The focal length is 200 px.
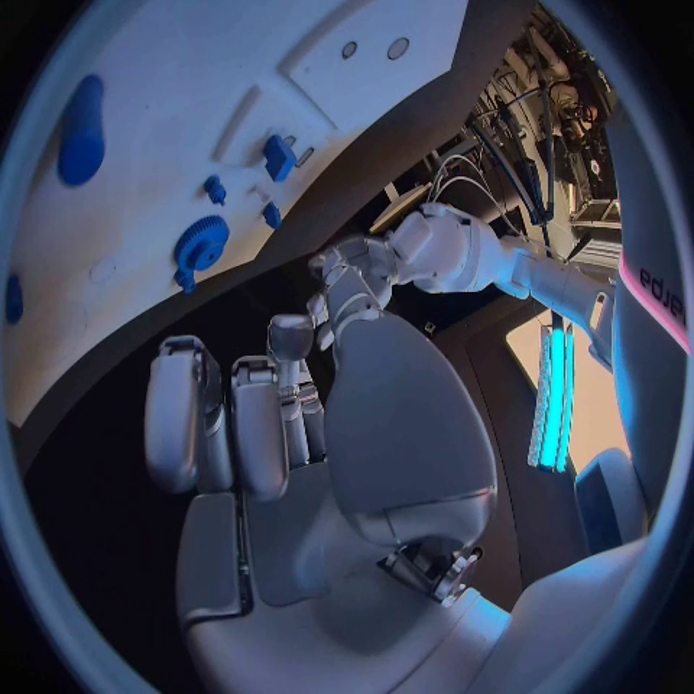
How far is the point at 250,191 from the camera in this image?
0.518 ft

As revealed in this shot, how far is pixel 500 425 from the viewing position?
1284mm

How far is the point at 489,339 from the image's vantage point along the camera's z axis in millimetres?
2065

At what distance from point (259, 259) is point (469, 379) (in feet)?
7.27

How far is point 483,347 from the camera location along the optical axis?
203.2cm

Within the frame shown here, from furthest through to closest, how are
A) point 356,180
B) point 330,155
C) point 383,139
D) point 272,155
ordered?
point 356,180 > point 383,139 > point 330,155 > point 272,155

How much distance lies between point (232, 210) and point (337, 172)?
0.571 ft

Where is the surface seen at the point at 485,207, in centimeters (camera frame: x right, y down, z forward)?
(96.0, -74.4, 96.7)

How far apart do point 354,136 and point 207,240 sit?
0.19m

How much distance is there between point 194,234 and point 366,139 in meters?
0.23

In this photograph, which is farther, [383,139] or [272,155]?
[383,139]

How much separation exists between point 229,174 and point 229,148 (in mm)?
32

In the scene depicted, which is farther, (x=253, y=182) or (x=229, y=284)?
(x=229, y=284)

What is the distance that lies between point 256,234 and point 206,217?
4.78 inches

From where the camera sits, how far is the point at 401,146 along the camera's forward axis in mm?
291

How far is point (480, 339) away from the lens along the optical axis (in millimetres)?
2169

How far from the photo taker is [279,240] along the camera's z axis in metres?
0.36

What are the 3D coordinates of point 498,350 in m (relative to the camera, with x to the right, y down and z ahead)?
(1.827, 0.040, 1.841)

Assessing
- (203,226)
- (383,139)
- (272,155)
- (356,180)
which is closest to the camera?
(272,155)

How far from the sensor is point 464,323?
8.528ft

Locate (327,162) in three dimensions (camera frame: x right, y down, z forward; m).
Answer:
(-0.017, -0.185, 0.204)

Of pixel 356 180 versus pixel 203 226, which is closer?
pixel 203 226

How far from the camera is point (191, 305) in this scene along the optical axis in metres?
0.27
